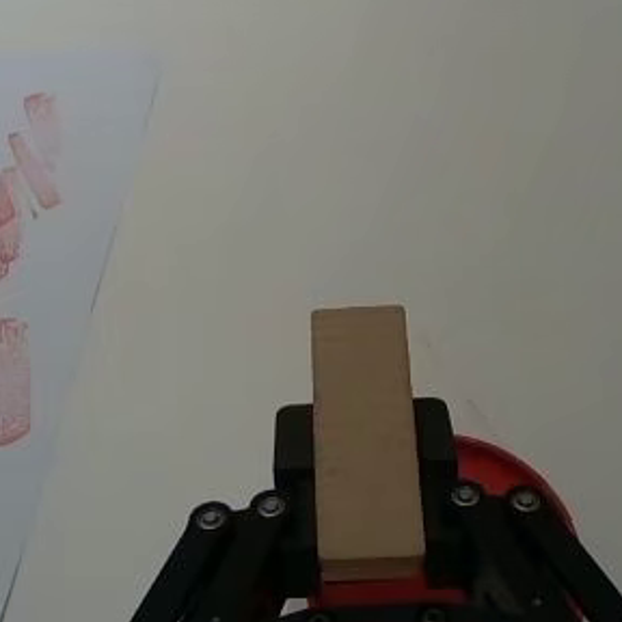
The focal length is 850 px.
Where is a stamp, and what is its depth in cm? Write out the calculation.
Location: (363, 428)
Edges: (357, 306), (373, 580)
Size in the image = sqrt((373 - 357)**2 + (580 - 306)**2) = 274 px
Actual size ~ 4.8 cm
Distance = focal length * actual size / size in the image = 850 * 4.8 / 274 = 14.9 cm
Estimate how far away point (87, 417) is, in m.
0.22
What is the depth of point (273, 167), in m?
0.27
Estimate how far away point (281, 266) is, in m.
0.25
